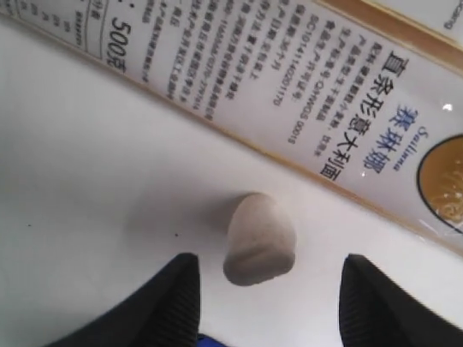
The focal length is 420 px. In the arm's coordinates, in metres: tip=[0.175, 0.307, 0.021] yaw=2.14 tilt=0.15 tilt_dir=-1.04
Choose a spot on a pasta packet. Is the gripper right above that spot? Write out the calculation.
Pasta packet: at (334, 112)
Going straight down, the gripper lands at: (281, 250)
Error right in the image ≈ 0.015 m
Error up in the image ≈ 0.052 m
Image right, in the arm's axes = (cos(yaw), sin(yaw)) = (cos(2.14), sin(2.14)) = (-0.539, 0.842)
Image up, in the arm's axes = (-sin(yaw), cos(yaw)) = (-0.842, -0.539)
Move = error right × image right + error up × image up = 0.015 × (-0.539, 0.842) + 0.052 × (-0.842, -0.539) = (-0.052, -0.015) m
New position = tip + move = (0.175, 0.307) + (-0.052, -0.015) = (0.123, 0.292) m
Length of the move = √((-0.052)² + (-0.015)²) = 0.054 m
Lined up (within 0.02 m)? 0.054 ≥ 0.02, so no
